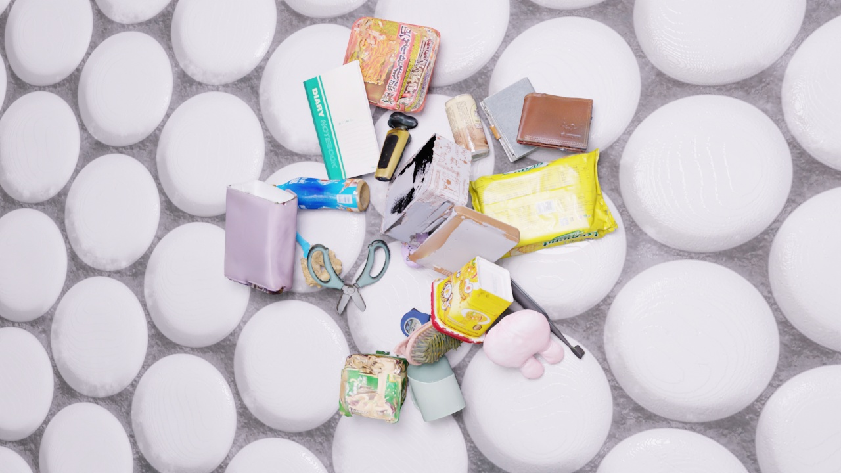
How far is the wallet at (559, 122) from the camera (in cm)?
105.9
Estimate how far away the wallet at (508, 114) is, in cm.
111.3
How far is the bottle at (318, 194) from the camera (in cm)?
121.0
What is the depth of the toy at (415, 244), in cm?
115.7
